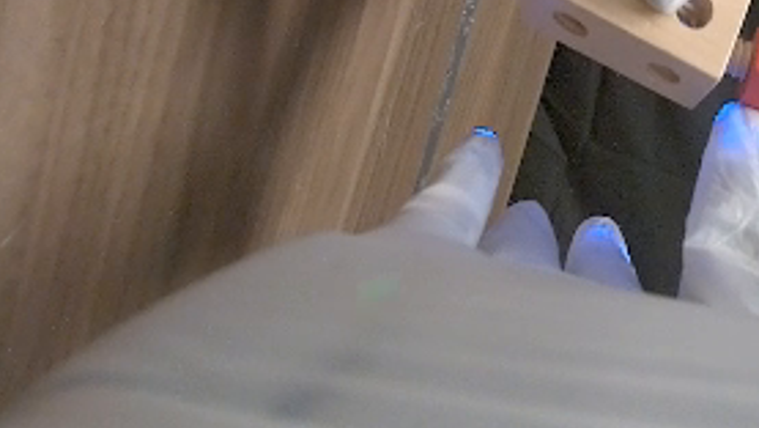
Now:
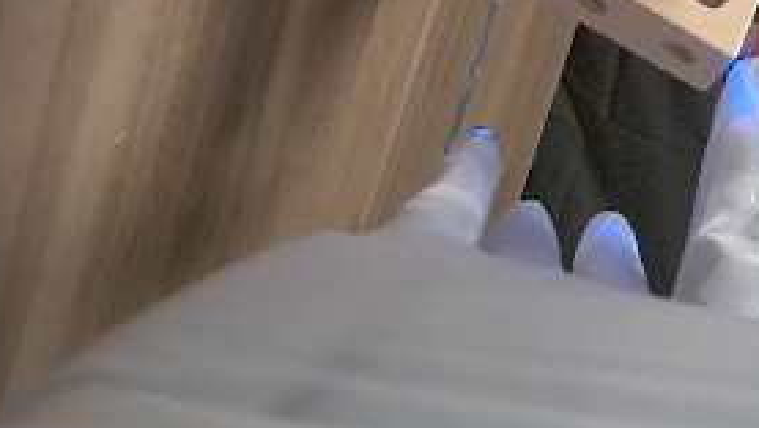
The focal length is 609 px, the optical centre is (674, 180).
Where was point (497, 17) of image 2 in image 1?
[471, 42]
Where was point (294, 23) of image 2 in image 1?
[236, 73]
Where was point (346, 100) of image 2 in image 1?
[303, 146]
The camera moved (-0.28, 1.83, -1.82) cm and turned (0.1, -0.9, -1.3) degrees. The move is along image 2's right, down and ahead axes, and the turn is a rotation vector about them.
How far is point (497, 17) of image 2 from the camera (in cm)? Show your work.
Match in image 1: (471, 42)
Lens distortion: small, but non-square pixels can throw off triangulation
Depth ≈ 42.8 cm
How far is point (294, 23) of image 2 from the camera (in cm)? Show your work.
Match in image 1: (236, 73)
Lens distortion: small, but non-square pixels can throw off triangulation
Depth ≈ 23.3 cm
